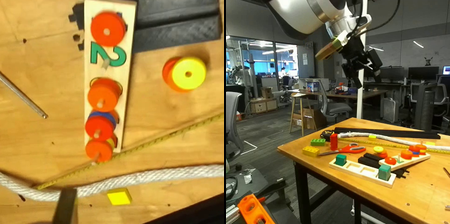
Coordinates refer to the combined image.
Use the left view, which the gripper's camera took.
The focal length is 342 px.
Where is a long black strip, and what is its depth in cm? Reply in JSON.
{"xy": [202, 220], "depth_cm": 54.2}
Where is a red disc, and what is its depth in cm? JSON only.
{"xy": [99, 127], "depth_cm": 42.5}
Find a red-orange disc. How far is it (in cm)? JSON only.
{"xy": [108, 29], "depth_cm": 35.5}
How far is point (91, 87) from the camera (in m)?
0.403
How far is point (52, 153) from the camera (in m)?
0.547
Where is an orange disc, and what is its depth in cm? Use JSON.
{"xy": [104, 94], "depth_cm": 40.0}
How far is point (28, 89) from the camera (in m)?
0.477
